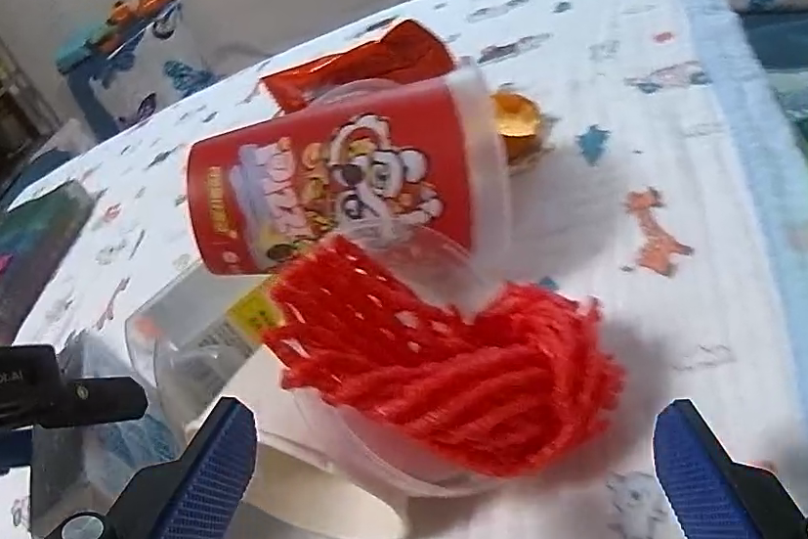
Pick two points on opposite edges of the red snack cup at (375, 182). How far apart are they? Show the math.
Real size ≈ 11.7 cm
Edges: (190, 222), (504, 155)
Apparent size = √((504 - 190)² + (222 - 155)²) = 321 px
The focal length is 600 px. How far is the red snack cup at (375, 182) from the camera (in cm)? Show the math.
Depth = focal length × real size / apparent size = 600 × 11.7 / 321 = 21.9 cm
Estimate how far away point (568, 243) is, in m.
0.258
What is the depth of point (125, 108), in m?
1.436
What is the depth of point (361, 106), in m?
0.218
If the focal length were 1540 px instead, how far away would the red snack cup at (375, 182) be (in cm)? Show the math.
Depth = focal length × real size / apparent size = 1540 × 11.7 / 321 = 56.1 cm
